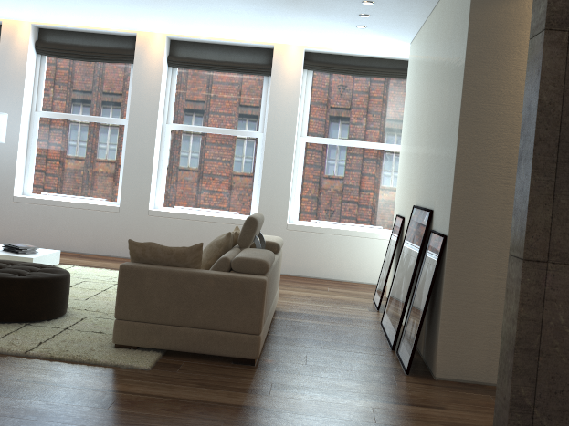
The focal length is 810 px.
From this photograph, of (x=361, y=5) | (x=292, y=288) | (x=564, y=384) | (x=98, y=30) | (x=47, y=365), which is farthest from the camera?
(x=98, y=30)

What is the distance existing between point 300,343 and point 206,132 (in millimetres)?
5195

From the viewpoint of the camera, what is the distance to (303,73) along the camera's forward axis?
35.7ft

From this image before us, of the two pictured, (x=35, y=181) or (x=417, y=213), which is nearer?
(x=417, y=213)

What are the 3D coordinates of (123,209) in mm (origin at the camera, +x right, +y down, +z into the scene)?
(-2135, -51, 10735)

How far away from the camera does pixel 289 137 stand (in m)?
10.6

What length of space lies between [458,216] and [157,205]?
619cm

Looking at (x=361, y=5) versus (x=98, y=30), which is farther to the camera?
(x=98, y=30)

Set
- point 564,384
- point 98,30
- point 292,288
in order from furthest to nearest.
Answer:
point 98,30
point 292,288
point 564,384

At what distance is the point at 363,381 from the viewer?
5361 mm

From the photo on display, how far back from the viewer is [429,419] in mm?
4652

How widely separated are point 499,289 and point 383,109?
18.5 ft

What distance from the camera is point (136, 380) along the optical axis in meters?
4.82

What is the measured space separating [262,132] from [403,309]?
505cm

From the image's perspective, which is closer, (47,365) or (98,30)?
(47,365)

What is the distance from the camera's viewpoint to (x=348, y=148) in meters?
10.9

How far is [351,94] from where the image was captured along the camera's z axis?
1092 centimetres

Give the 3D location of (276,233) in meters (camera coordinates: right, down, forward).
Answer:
(-0.11, 0.26, 10.66)

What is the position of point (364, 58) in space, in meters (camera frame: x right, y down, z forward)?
(1.08, -2.08, 10.80)

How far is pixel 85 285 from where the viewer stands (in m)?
7.95

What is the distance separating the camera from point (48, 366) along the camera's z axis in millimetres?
4939

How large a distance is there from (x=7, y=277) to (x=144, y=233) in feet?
15.9

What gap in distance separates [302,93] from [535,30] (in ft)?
24.1
